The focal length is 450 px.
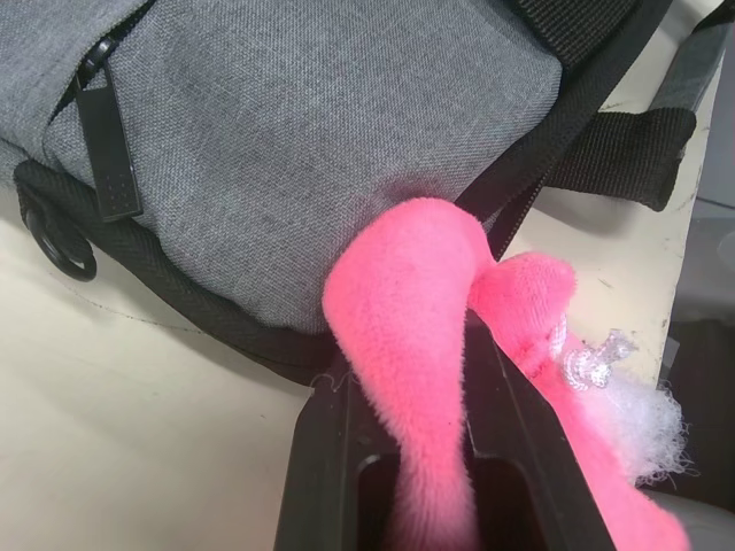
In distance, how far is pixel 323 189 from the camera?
0.086 meters

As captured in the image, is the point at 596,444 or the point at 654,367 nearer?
the point at 596,444

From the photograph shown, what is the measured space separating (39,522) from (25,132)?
0.083 metres

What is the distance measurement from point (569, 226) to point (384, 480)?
11.7 cm

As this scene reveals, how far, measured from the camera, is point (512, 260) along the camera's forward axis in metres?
0.094

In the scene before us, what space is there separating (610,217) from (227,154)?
0.418 ft

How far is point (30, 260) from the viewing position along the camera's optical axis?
0.109 metres

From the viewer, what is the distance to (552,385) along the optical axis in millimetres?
92

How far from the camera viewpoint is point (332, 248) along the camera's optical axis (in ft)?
0.289

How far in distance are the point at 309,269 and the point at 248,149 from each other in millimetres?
26

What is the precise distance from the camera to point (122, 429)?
4.07 inches

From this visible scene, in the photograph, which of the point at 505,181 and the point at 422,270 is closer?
the point at 422,270

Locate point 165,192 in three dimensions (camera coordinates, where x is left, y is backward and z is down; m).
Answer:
(0.042, -0.093, -0.017)

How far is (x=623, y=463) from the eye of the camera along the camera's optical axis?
9.4 centimetres

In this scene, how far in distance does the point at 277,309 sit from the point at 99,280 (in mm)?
48

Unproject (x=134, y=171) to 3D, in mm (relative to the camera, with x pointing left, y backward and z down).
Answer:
(48, -93, -22)

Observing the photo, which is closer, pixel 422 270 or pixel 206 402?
pixel 422 270

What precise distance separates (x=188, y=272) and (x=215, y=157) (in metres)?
0.027

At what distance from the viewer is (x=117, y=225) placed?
0.327 feet

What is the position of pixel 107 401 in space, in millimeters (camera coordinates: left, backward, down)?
(61, -105, 30)

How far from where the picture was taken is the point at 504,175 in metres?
0.099
